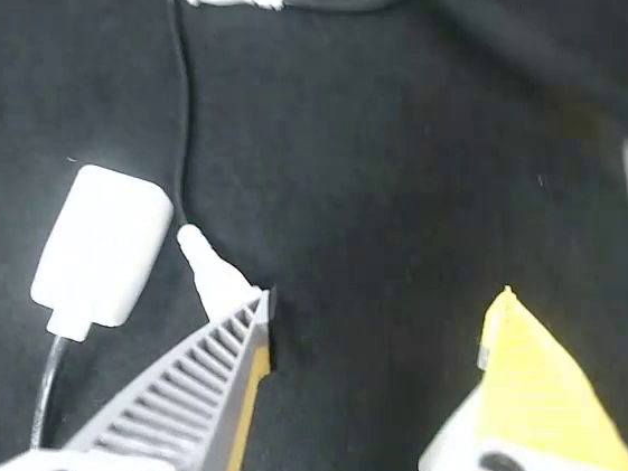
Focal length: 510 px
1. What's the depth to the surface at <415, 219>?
19.8 cm
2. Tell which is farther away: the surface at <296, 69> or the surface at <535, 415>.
The surface at <296, 69>
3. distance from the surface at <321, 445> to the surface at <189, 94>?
14.4 cm
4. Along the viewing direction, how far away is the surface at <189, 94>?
20.9 cm
